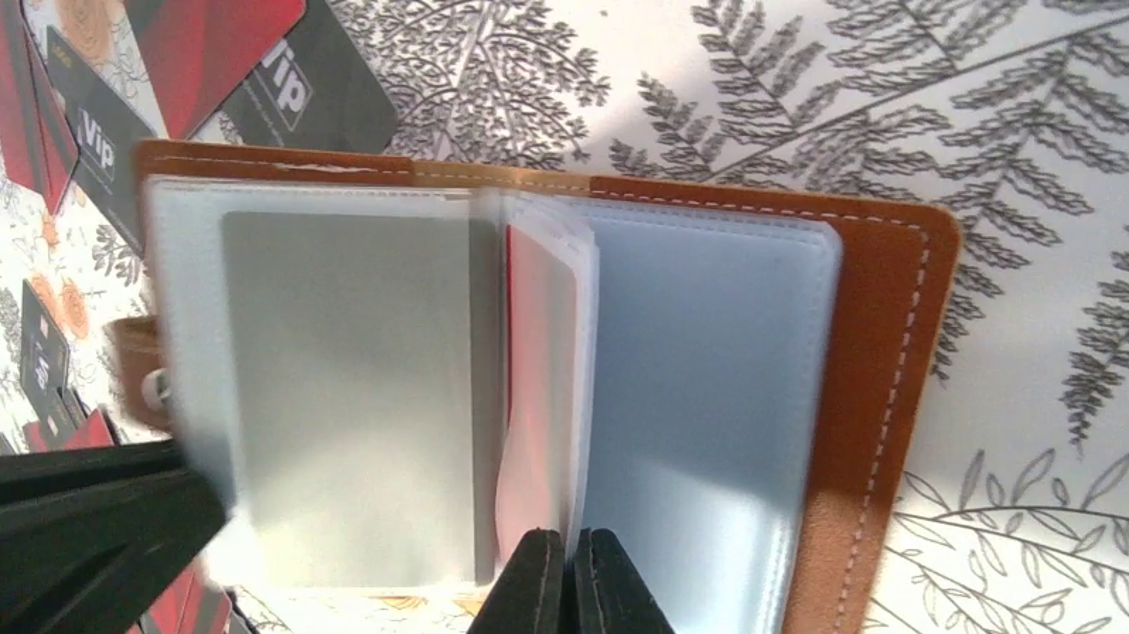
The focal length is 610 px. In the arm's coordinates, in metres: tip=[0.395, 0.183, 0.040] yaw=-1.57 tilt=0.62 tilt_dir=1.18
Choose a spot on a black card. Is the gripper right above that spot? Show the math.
Black card: at (310, 102)
Where the gripper would land: (627, 519)
Gap right in the picture ≈ -0.100 m
Gap up in the picture ≈ 0.082 m
Picture right, in the arm's axes = (cos(yaw), sin(yaw)) = (cos(-1.57), sin(-1.57)) = (0.001, -1.000)
Picture up, in the arm's axes = (-sin(yaw), cos(yaw)) = (1.000, 0.001)
Move = gap right × picture right + gap up × picture up = -0.100 × (0.001, -1.000) + 0.082 × (1.000, 0.001) = (0.082, 0.100) m
Goal = tip + move = (0.395, 0.183) + (0.082, 0.100) = (0.477, 0.283) m
Distance to move = √(0.082² + 0.100²) = 0.129 m
Lined up (within 0.02 m)? 0.129 ≥ 0.02, so no
